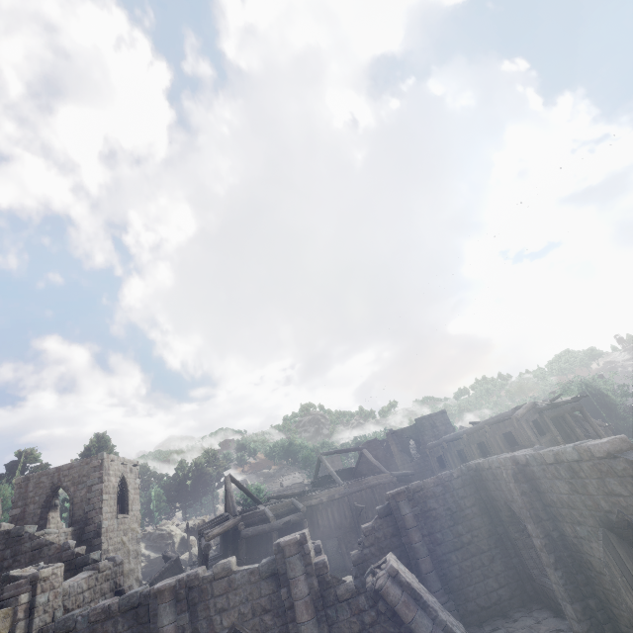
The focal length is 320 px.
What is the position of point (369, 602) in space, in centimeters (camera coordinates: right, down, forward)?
(188, 1016, 1123)

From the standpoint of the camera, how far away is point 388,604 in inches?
437

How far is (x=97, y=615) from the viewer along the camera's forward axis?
11.4 m

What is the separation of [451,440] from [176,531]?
3744 cm

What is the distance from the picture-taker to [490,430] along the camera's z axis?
841 inches

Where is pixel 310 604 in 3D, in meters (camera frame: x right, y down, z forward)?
(-0.22, 9.93, 10.91)

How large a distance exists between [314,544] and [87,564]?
11545 mm

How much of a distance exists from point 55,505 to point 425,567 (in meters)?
28.6

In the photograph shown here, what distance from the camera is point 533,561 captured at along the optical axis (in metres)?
14.4

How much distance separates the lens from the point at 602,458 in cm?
893

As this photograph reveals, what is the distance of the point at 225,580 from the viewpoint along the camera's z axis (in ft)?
38.4

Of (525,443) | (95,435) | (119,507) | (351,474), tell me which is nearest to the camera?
(525,443)

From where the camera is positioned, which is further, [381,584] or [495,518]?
[495,518]

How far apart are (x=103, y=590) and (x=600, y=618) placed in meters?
20.2

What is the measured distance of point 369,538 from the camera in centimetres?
1619

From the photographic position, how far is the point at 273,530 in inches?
875

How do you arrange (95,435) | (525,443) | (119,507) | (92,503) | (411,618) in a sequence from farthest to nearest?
(95,435)
(119,507)
(92,503)
(525,443)
(411,618)

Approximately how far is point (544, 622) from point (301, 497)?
18.9 meters

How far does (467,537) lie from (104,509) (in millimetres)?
23898

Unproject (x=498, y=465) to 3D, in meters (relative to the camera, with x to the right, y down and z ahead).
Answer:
(8.33, 6.79, 14.45)

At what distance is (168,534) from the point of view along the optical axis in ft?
131

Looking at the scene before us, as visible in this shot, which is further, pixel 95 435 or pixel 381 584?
pixel 95 435

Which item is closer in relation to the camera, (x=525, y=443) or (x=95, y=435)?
(x=525, y=443)
